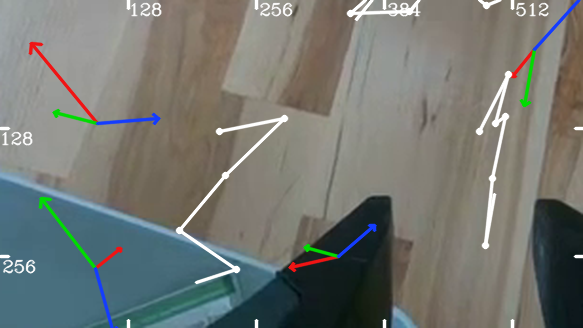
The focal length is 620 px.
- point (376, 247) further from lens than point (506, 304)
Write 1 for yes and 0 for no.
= 0
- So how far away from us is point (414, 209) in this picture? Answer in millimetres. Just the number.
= 236
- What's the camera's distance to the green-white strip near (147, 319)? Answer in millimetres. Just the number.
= 234
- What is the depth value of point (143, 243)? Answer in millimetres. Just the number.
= 240
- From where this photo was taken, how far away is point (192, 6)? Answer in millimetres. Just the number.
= 260
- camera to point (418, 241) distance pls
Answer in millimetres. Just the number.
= 233
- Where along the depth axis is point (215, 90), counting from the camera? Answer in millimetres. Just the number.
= 253
